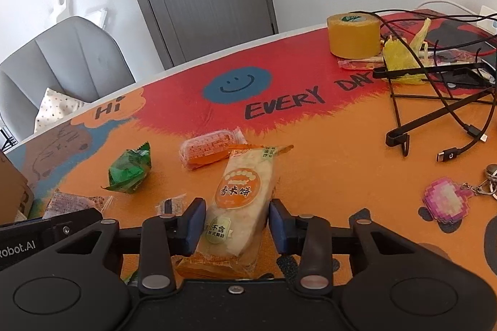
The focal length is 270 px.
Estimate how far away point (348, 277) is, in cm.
14.3
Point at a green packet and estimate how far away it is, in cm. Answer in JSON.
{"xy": [132, 166], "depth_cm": 23.4}
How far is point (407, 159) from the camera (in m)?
0.201
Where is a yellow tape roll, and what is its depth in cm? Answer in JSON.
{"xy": [353, 34], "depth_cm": 31.8}
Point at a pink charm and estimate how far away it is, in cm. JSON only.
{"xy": [445, 198], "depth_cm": 15.9}
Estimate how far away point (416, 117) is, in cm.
23.3
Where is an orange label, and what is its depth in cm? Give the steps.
Position in the image: (239, 187)
Opposite edges: (217, 188), (260, 188)
Size in the image = 260 − 217 = 43 px
True size ≈ 2.3 cm
Depth = focal length × true size / size in the image = 270 × 2.3 / 43 = 14.4 cm
